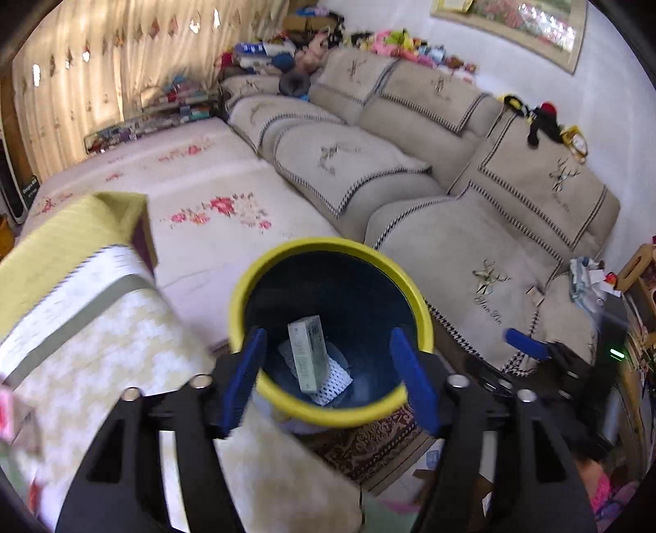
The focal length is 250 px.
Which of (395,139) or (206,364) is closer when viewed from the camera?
(206,364)

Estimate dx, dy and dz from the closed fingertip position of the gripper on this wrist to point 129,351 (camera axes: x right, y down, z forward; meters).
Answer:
(-0.163, 0.033, 0.024)

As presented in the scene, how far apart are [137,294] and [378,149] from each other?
1.123m

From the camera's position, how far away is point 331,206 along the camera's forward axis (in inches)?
37.98

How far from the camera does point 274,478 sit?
0.127 meters

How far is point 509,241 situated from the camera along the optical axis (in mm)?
833

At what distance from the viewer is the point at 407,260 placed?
2.480 ft

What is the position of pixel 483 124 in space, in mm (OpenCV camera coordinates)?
(768, -709, 897)

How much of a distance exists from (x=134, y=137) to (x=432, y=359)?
2.409 metres

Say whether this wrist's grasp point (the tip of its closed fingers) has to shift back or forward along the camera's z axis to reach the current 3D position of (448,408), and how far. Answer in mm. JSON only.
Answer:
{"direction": "back", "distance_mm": 63}

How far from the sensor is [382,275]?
0.343m

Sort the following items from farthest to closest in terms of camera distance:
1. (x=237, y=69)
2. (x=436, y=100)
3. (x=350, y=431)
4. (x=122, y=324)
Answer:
1. (x=237, y=69)
2. (x=436, y=100)
3. (x=350, y=431)
4. (x=122, y=324)

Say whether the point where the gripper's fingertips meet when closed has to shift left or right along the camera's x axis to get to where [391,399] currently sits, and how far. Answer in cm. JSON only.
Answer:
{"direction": "right", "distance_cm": 6.6}

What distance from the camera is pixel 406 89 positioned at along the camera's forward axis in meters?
1.105

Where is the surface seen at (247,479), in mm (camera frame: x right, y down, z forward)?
(-54, 143, 123)

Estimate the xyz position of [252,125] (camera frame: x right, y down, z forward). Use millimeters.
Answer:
(-440, -878, 1299)

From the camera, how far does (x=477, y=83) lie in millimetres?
945

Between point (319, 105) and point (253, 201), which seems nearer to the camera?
point (253, 201)

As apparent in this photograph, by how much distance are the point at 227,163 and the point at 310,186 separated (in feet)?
2.046

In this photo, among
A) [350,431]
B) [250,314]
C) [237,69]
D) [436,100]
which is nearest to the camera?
[250,314]

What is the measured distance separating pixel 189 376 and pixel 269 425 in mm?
72

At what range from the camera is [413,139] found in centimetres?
114.4

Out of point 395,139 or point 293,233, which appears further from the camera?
point 395,139

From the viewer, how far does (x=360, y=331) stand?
417 millimetres

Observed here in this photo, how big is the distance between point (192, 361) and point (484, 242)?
911 millimetres

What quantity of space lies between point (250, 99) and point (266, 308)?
5.496 feet

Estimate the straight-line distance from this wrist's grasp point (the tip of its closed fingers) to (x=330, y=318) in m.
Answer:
0.312
